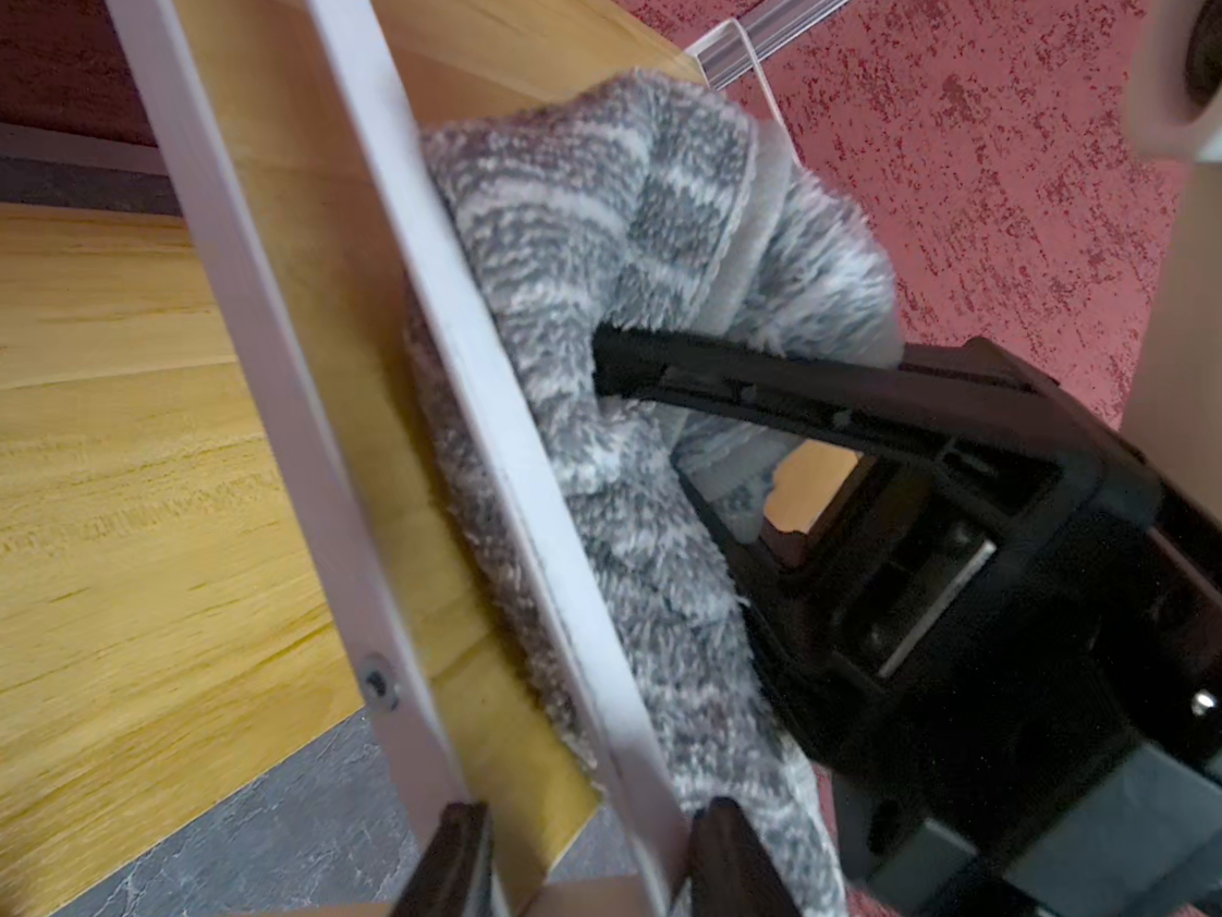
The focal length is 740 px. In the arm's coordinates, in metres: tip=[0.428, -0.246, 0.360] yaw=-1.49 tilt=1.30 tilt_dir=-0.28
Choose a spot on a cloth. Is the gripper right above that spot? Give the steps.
Cloth: at (639, 209)
Going straight down, the gripper lands at: (592, 835)
Error right in the image ~ -0.024 m, after correcting for the viewing angle (in raw pixels, the point is right of the landing spot)
Error up in the image ~ 0.073 m
Image right, in the arm's axes = (cos(yaw), sin(yaw)) = (cos(-1.49), sin(-1.49)) = (0.081, -0.997)
Image up, in the arm's axes = (-sin(yaw), cos(yaw)) = (0.997, 0.081)
Move = error right * image right + error up * image up = -0.024 * (0.081, -0.997) + 0.073 * (0.997, 0.081) = (0.071, 0.030) m
Goal = tip + move = (0.428, -0.246) + (0.071, 0.030) = (0.499, -0.216) m
Distance to move = sqrt(0.071**2 + 0.030**2) = 0.077 m
Lined up (within 0.02 m)? 0.077 >= 0.02, so no
